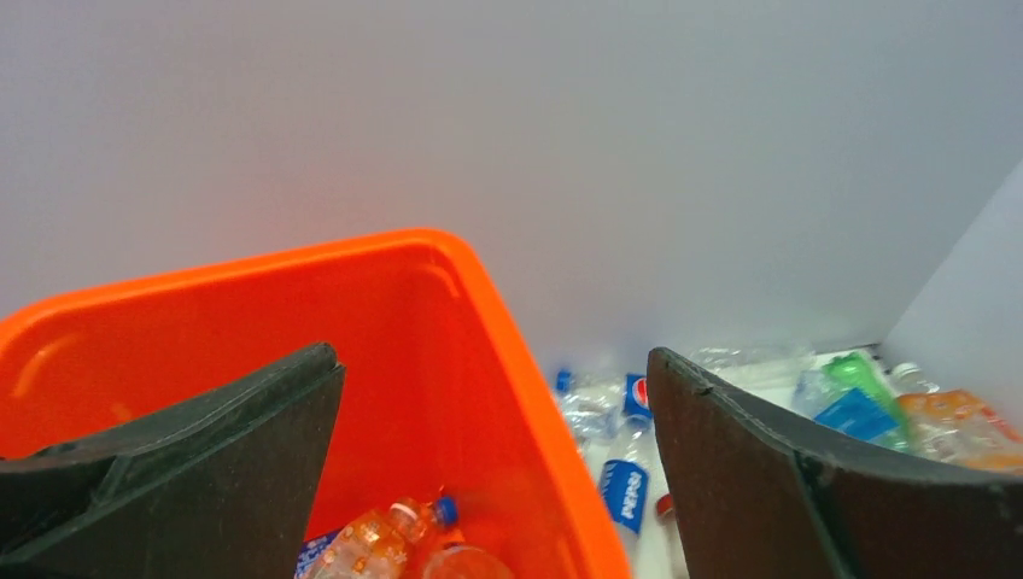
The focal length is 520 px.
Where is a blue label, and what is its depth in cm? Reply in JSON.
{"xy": [633, 392], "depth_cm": 69.2}
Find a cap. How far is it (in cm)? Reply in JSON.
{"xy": [445, 509], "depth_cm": 56.1}
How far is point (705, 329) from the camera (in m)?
0.735
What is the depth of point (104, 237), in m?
0.477
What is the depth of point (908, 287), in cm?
75.5
